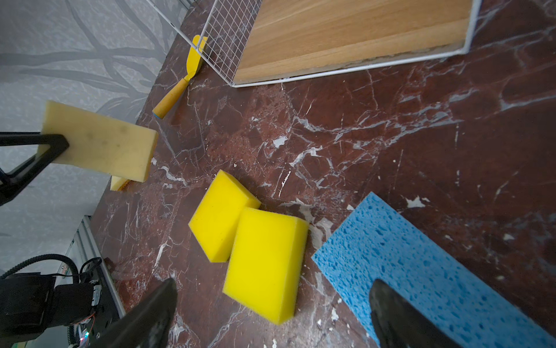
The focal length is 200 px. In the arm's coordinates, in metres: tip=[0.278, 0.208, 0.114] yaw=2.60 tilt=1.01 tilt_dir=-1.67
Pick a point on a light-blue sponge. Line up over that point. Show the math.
Light-blue sponge: pixel (377, 247)
Going straight down, the gripper lands at: (329, 277)
Gap right in the picture ~ 0.041 m
Gap up in the picture ~ 0.021 m
Picture right, in the arm's axes = (cos(yaw), sin(yaw)) = (cos(2.60), sin(2.60)) = (-0.857, 0.516)
Picture up, in the arm's axes = (-sin(yaw), cos(yaw)) = (-0.516, -0.857)
Move = gap right * picture right + gap up * picture up = 0.041 * (-0.857, 0.516) + 0.021 * (-0.516, -0.857) = (-0.046, 0.003) m
Target = tip + move = (0.278, 0.208) + (-0.046, 0.003) = (0.232, 0.211) m
Distance to move = sqrt((-0.046)**2 + 0.003**2) = 0.046 m
Lined up before the move (within 0.02 m)? 0.046 >= 0.02, so no
